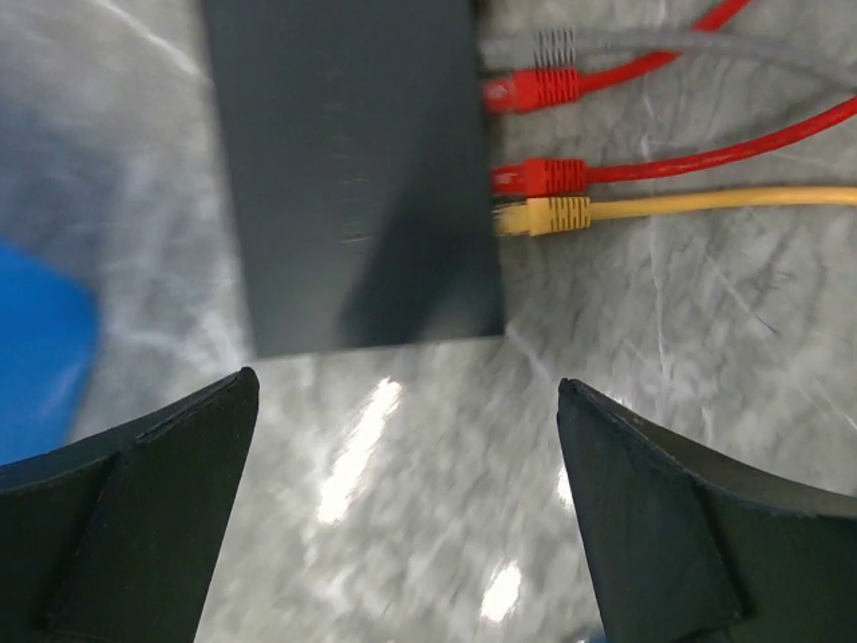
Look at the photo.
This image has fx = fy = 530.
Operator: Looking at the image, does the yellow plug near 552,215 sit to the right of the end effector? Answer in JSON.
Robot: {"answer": true}
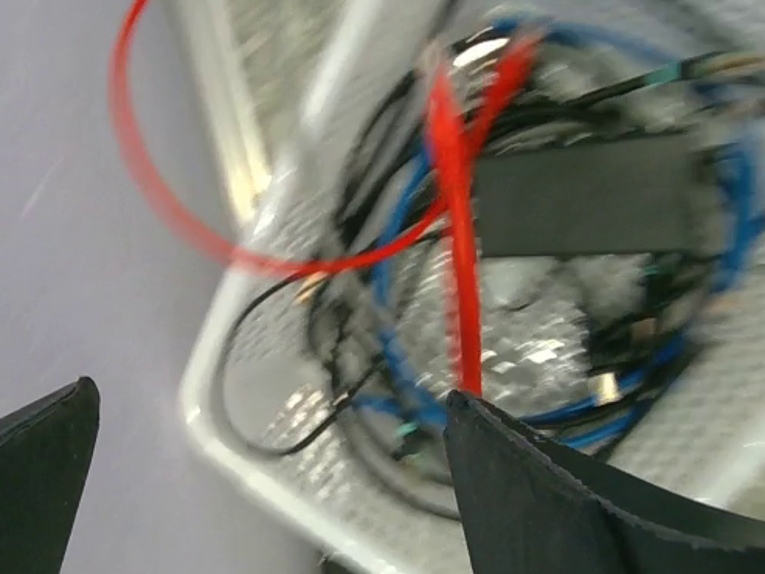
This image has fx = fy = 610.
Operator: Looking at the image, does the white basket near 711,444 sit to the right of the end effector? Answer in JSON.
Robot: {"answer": true}
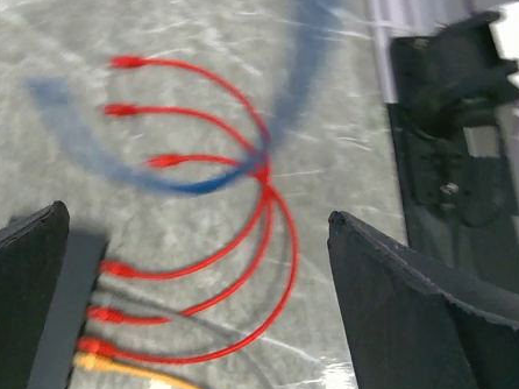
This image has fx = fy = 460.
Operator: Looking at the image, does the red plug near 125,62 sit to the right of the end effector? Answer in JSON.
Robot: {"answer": false}
